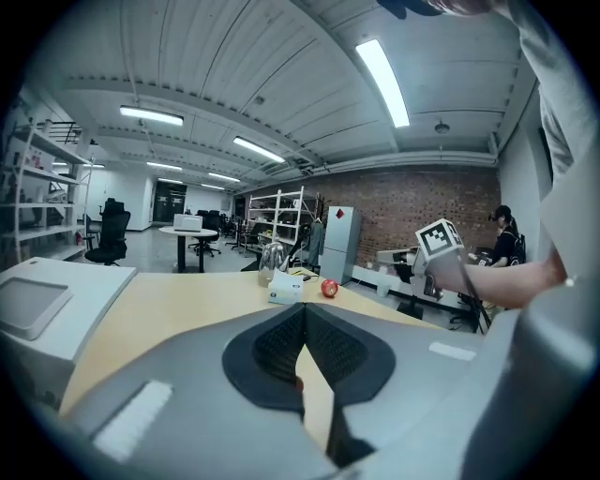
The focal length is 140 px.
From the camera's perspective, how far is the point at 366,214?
9.158ft

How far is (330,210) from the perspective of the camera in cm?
273.2

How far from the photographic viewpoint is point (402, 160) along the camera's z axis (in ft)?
6.656

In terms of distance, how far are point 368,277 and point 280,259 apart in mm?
2599

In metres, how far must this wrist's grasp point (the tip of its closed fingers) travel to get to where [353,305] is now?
0.569

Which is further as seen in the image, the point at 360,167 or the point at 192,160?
the point at 192,160

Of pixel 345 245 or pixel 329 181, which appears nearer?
pixel 345 245

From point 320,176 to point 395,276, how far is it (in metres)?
3.020

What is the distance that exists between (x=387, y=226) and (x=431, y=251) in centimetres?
268.3

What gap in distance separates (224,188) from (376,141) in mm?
5363

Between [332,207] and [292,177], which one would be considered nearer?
[332,207]

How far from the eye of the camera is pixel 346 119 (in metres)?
1.843

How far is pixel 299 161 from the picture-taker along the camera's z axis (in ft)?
11.890

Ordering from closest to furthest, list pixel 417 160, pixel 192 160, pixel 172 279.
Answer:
pixel 172 279 → pixel 417 160 → pixel 192 160

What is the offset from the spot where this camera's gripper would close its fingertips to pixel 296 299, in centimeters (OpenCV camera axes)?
(-2.6, 18.5, 39.7)

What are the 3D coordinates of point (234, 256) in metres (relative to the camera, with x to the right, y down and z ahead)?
(-1.783, 0.535, 3.565)

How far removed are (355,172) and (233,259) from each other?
359.4 cm

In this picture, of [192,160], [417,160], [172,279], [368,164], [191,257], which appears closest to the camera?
[172,279]

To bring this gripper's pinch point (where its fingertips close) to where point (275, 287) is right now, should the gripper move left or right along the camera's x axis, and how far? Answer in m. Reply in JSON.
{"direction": "left", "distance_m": 0.107}

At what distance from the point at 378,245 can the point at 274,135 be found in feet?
9.762

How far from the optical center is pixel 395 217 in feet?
7.823

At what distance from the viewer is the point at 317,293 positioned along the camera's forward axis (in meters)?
0.643

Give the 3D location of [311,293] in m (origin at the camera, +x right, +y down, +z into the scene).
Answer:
(0.049, 0.271, 0.636)

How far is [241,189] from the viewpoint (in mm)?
5297

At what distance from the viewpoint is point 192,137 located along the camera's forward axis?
2.466 m

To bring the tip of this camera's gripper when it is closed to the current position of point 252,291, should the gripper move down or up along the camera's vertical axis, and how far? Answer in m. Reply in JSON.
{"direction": "down", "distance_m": 0.186}

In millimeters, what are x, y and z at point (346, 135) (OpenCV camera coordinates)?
(850, -1913, 2272)
